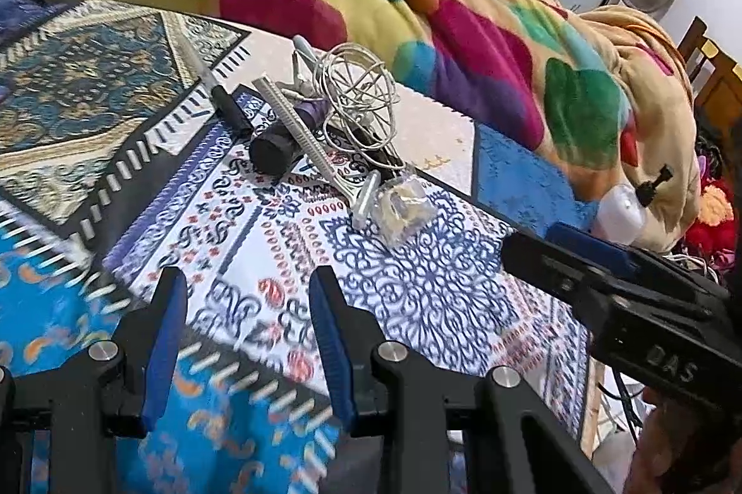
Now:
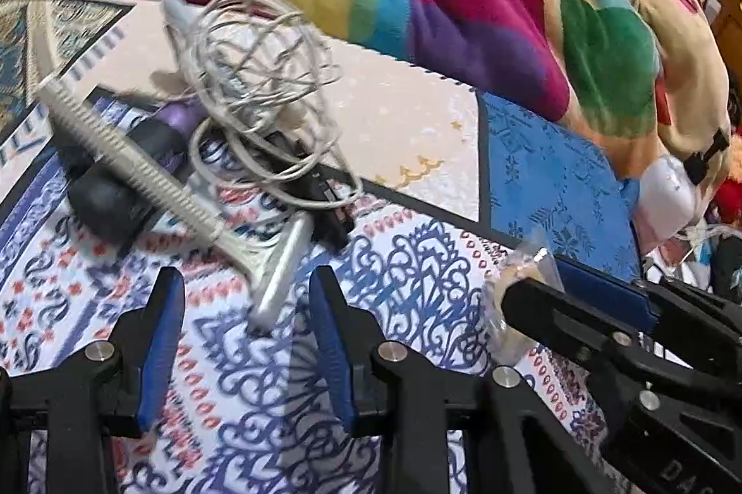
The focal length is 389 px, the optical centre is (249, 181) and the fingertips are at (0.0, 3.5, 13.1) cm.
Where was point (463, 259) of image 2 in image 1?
[460, 213]
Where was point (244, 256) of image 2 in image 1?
[345, 190]
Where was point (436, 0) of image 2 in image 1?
[453, 57]
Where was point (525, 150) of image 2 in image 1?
[504, 162]
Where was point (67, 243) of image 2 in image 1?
[238, 174]
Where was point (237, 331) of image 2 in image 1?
[342, 229]
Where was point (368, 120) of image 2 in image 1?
[404, 128]
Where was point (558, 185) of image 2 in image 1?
[525, 186]
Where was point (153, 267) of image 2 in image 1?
[294, 191]
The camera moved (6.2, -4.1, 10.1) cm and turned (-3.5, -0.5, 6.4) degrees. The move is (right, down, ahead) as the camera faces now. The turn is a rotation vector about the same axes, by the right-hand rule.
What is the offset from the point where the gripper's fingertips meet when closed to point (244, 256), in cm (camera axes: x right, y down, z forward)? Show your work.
Match in image 1: (345, 190)
Lens distortion: small
Corrected for the turn = (345, 190) rotated by (3.5, 0.5, -6.4) degrees = (348, 155)
Disparity in x = 348 - 244 = 104 px
Pixels from centre = 348 - 249 = 99 px
Depth = (focal length * move right - pixels from centre * move ahead) / disparity = (389 * 6.2 - 99 * 10.1) / 104 = (2411.8 - 999.9) / 104 = 1411.9 / 104 = 13.6 cm
Right of the camera = (x - centre x) * depth / focal length = (244 - 249) * 13.6 / 389 = -0.2 cm
Down from the camera = (y - centre y) * depth / focal length = (256 - 181) * 13.6 / 389 = 2.6 cm
Offset = (right, down, depth) - fingertips = (-0.2, 2.6, 13.6) - (0.0, 3.5, 13.1) = (-0.2, -0.9, 0.5) cm
Between the fingers? maybe
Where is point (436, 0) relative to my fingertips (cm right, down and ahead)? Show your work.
Match in image 1: (453, 57)
Lens distortion: too large to triangulate
Estimated depth ≈ 24.9 cm
Right of the camera ≈ 14.3 cm
Down from the camera ≈ -13.8 cm
Offset = (right, down, depth) - fingertips = (14.3, -13.8, 24.9) - (0.0, 3.5, 13.1) = (14.3, -17.3, 11.8) cm
Between the fingers? no
